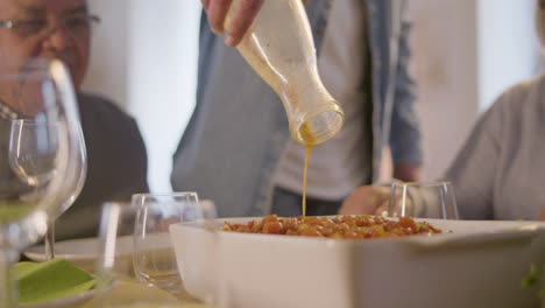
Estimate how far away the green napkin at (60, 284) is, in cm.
56.0
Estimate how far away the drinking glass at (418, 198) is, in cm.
76.3
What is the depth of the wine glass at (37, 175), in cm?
51.2
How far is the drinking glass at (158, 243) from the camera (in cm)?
58.4
